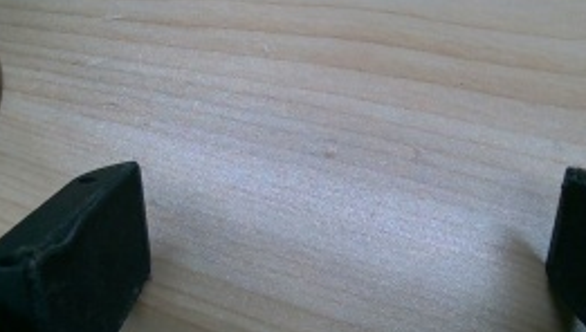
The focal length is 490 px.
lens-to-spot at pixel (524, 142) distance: 113 millimeters.
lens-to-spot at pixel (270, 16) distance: 132 millimeters.
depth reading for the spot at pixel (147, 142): 115 millimeters.
